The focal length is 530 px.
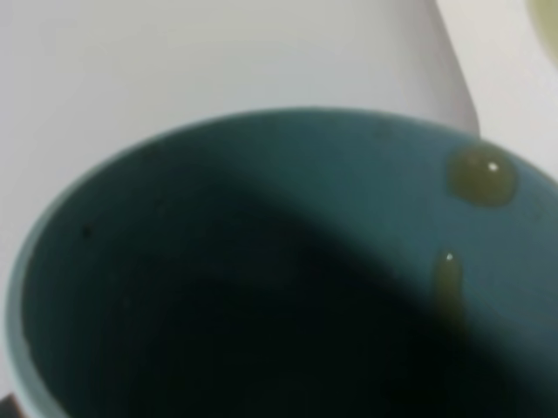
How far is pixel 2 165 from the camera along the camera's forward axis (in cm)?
26.9

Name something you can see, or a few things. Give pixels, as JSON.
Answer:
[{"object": "tilted teal-green tumbler", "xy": [287, 270]}]
